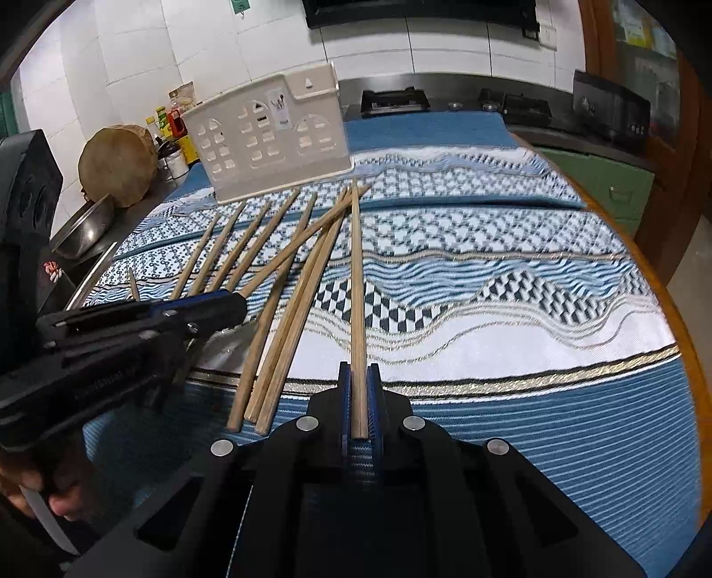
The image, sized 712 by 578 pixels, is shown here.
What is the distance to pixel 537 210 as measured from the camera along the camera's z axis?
20.5 centimetres

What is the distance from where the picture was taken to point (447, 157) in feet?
0.97

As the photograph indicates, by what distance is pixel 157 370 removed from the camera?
7.1 centimetres

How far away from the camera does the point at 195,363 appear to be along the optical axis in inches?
6.42

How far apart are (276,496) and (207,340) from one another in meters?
0.15

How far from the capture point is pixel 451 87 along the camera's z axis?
778mm

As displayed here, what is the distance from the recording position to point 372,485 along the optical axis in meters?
0.10

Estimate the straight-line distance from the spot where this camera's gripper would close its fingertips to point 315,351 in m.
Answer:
0.04

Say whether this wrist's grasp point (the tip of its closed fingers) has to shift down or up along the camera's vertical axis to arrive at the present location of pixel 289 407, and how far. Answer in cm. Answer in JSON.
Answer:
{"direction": "down", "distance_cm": 1.9}

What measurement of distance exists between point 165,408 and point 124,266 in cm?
29.1

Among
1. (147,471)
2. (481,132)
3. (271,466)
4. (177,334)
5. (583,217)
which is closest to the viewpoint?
(271,466)

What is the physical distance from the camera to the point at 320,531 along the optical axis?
0.09 metres

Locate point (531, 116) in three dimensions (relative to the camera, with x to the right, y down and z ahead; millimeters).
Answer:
(555, -585, 576)

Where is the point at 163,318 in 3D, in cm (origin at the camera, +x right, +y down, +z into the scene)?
(-7.8, 0.6, 9.2)

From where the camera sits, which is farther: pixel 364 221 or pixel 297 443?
pixel 364 221

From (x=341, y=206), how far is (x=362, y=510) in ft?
0.77

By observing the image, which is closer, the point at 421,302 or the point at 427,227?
the point at 421,302

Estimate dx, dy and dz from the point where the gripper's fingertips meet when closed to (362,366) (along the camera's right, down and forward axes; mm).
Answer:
(3, -5, 7)

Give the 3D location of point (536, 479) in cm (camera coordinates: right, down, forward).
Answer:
(4.8, 4.7, 4.9)

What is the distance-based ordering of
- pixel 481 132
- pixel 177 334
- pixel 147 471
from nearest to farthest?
pixel 177 334 < pixel 147 471 < pixel 481 132

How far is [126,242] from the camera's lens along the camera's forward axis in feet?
1.14

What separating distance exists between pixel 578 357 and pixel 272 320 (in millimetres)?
194

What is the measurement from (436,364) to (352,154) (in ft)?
1.08

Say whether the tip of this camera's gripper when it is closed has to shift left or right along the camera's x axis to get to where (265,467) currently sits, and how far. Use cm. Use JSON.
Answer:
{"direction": "left", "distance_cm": 2.5}

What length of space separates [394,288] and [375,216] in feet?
0.29

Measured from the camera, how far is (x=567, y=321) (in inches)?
5.25

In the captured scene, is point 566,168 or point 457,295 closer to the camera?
point 457,295
